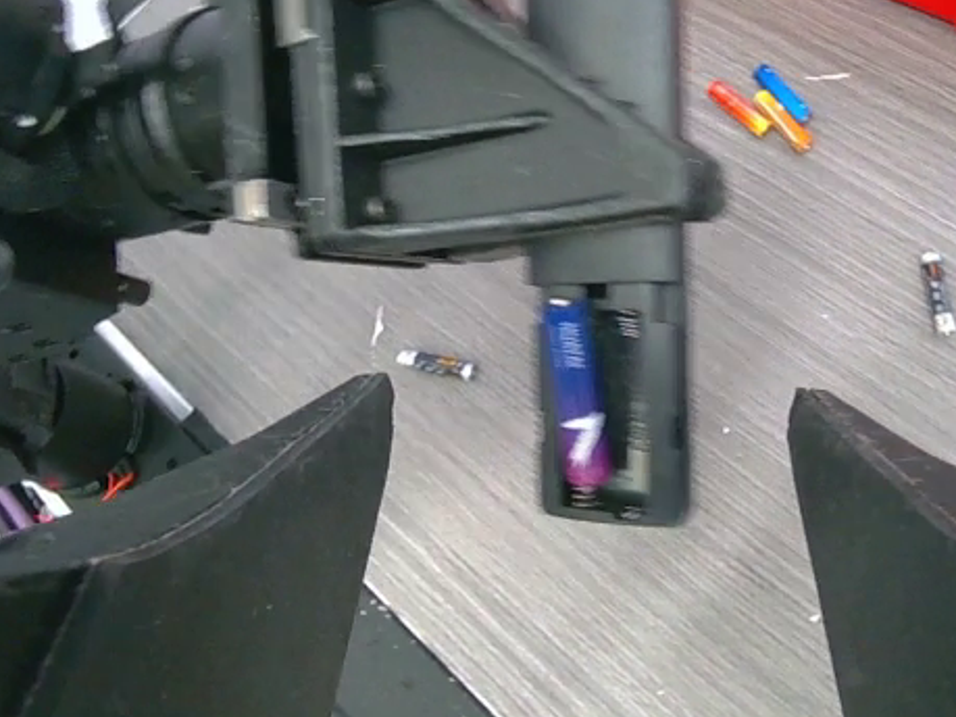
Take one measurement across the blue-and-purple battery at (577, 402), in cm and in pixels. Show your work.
True size ≈ 4.3 cm
Edges: (563, 299), (589, 489)
Size in the image = √((589 − 563)² + (489 − 299)²) = 192 px
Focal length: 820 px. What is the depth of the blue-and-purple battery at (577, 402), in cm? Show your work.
Distance from the camera = focal length × true size / size in the image = 820 × 4.3 / 192 = 18.4 cm
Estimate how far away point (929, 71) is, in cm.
45.8
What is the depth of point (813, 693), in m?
0.358
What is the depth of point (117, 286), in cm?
26.8
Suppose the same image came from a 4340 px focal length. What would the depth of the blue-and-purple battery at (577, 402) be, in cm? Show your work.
Distance from the camera = focal length × true size / size in the image = 4340 × 4.3 / 192 = 97.2 cm
